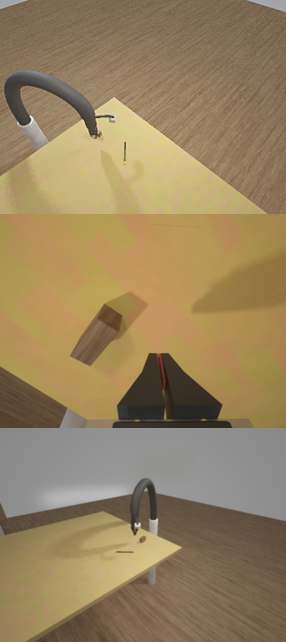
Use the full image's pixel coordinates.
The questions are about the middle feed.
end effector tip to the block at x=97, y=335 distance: 62 mm
